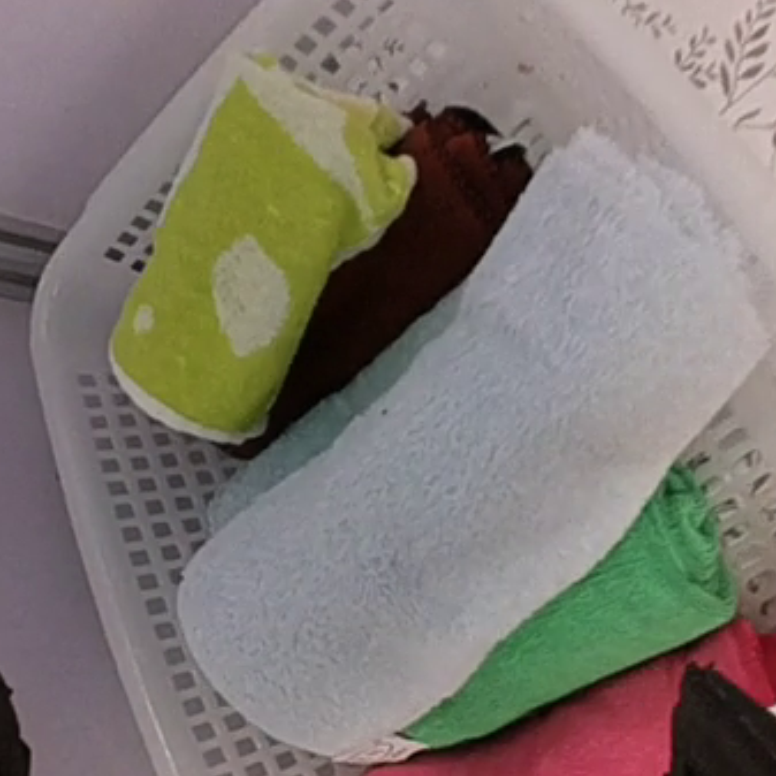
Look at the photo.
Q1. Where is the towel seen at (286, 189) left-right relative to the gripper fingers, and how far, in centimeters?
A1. Left 1.9 cm

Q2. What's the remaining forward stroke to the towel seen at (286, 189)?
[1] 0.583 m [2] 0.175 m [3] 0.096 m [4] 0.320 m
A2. [2]

